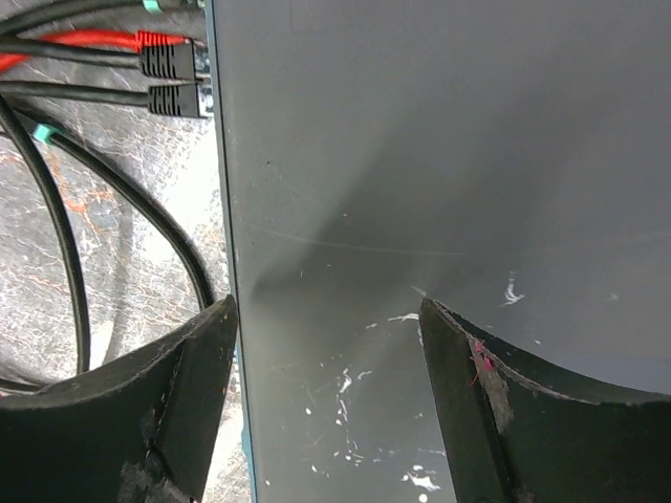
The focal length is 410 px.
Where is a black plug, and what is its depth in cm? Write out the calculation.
Location: (172, 101)
Edges: (180, 85), (180, 116)
Span in the image = 116 - 85 = 31 px
Real span ≈ 1.3 cm
Distance = focal length * real span / span in the image = 410 * 1.3 / 31 = 17.2 cm
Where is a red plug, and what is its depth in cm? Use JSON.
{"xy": [155, 39], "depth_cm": 18.0}
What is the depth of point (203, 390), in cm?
11.1
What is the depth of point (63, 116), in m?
0.198
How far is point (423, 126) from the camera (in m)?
0.145
